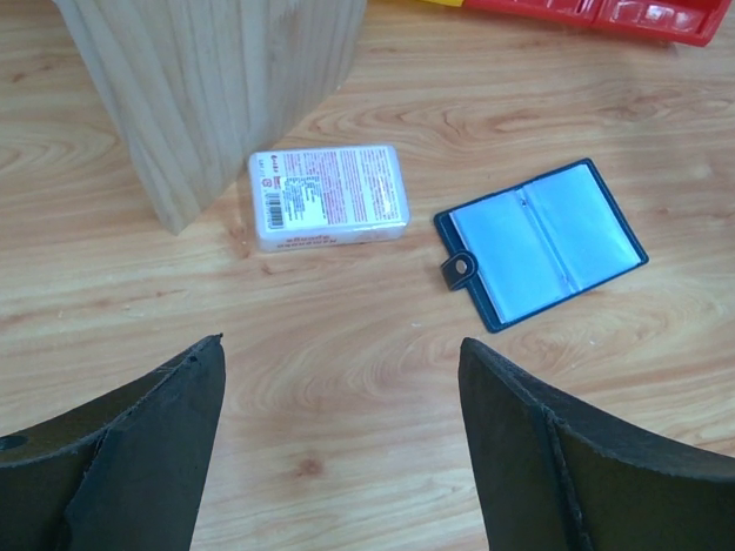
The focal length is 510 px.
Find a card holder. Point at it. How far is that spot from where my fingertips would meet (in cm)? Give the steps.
Where the fingertips would meet: pixel (340, 346), depth ≈ 14.9 cm
Card holder: pixel (539, 240), depth ≈ 40.5 cm
Ahead = object depth - fingertip depth = 40.5 - 14.9 = 25.6 cm
Right of the fingertips ≈ 15.6 cm
Down from the fingertips ≈ -5.5 cm
Straight-line distance = √(ahead² + right² + down²) = √(25.6² + 15.6² + (-5.5)²) = 30.5 cm
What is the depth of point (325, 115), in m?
0.41
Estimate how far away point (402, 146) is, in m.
0.42
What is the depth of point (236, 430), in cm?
33.9
